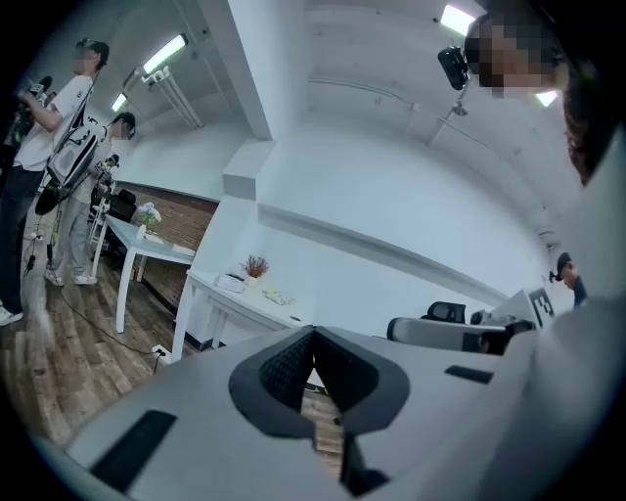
Can you see the pack? Reply YES or NO.
Answer:
YES
How much distance separates the camera from point <188, 180>? Roughly is fine.
Answer:
1.5 m from the camera.
Find the depth of point <200, 199>. Roughly is fine.
Answer:
Around 1.5 m.
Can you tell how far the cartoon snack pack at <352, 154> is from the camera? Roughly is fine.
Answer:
I can't tell, because I don't see any cartoon snack pack.
